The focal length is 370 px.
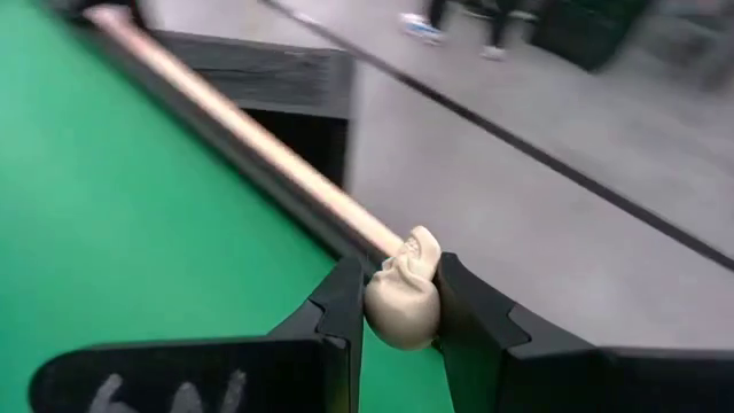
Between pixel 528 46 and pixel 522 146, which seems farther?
pixel 528 46

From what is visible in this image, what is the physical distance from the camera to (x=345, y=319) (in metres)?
0.068

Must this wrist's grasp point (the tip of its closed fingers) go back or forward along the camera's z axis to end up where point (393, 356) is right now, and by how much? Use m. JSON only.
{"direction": "forward", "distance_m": 0.108}

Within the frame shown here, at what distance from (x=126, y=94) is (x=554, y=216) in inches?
63.76

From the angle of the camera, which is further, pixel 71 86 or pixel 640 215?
pixel 640 215

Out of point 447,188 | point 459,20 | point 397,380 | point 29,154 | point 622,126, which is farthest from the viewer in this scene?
point 459,20

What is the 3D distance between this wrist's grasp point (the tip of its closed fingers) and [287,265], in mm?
150

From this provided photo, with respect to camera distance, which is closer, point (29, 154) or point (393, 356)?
point (393, 356)

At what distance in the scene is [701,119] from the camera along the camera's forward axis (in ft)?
7.423

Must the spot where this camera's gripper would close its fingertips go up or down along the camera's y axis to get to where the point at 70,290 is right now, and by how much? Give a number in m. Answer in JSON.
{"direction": "down", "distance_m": 0.031}

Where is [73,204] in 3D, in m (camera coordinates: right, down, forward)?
(-0.202, -0.001, 0.252)

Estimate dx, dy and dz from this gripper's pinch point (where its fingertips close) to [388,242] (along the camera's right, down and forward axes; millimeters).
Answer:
(2, 4, 128)

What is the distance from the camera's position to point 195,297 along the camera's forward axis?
22.5 cm

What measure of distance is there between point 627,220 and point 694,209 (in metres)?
0.427

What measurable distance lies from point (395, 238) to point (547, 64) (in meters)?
2.588

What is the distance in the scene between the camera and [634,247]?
1552 mm

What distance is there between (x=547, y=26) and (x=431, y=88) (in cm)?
112.6

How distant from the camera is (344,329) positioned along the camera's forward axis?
6.5 centimetres

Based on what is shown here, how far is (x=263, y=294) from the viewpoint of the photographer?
9.09 inches

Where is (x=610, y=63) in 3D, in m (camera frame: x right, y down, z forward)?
(1.645, -0.972, 2.509)

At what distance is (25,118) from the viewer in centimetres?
29.0

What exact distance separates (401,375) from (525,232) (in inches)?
56.45

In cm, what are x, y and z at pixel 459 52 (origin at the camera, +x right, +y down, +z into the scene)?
(55.8, -95.3, 229.1)

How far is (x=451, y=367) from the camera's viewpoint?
91 mm

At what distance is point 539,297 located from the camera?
1.334 metres

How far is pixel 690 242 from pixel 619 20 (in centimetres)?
143.3

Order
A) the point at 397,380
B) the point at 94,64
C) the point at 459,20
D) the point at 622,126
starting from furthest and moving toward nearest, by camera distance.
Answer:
the point at 459,20 → the point at 622,126 → the point at 94,64 → the point at 397,380
